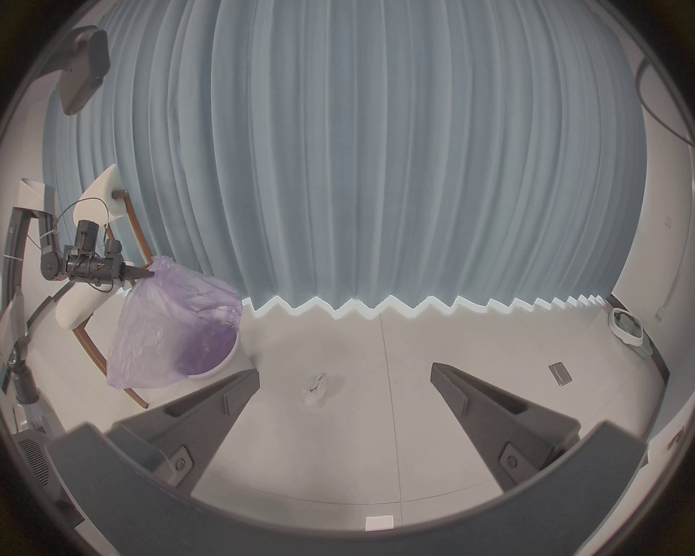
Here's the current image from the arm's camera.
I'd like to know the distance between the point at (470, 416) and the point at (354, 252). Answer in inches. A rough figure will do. 31 inches
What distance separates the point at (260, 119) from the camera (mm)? 491 millimeters
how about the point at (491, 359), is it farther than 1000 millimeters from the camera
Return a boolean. False
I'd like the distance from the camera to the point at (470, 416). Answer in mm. 60 millimeters
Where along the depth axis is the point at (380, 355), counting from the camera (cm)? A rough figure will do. 69 centimeters
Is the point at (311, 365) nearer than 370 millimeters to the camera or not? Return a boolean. False
